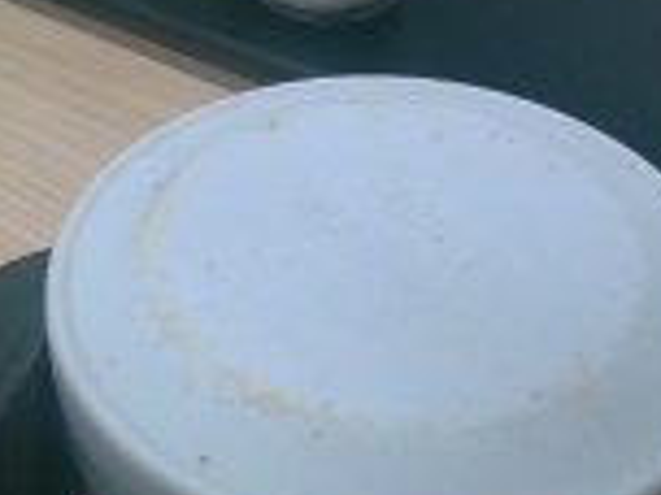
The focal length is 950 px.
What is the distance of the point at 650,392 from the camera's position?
7.3 cm

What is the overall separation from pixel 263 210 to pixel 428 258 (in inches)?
0.62

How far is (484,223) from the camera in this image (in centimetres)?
8.6

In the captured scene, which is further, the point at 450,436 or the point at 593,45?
the point at 593,45

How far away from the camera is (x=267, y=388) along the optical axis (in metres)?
0.071

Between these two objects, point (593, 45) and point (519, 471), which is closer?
point (519, 471)

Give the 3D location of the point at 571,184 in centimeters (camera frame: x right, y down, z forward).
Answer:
(2.3, -0.6, 9.1)

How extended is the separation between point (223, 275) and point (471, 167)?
0.091ft

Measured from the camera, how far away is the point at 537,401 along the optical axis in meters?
0.072

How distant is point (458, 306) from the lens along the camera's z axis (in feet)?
0.258

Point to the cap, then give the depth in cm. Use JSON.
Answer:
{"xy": [402, 323], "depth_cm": 7.7}

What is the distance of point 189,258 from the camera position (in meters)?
0.081

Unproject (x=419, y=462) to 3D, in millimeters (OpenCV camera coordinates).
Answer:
(6, 15, 67)

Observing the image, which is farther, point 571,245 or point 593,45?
point 593,45

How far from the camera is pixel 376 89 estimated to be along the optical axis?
0.105 meters

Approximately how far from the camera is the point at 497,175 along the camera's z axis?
0.300 feet
